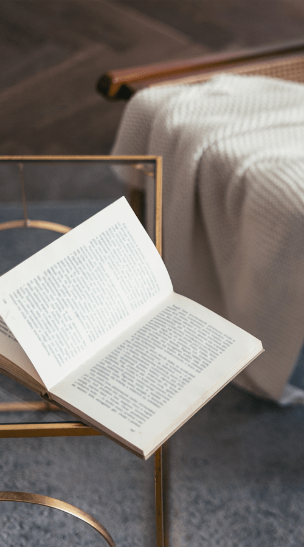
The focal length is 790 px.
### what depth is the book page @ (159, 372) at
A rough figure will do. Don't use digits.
Eighty-four centimetres.

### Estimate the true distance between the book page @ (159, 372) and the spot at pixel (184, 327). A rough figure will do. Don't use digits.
Eight centimetres.

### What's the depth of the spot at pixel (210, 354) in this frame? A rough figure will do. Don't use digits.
Eighty-six centimetres.

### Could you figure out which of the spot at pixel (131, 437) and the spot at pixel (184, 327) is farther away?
The spot at pixel (184, 327).

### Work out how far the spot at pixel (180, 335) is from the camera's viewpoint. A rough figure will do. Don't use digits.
Eighty-eight centimetres.

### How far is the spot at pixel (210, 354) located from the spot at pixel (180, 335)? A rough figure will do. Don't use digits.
Four centimetres.

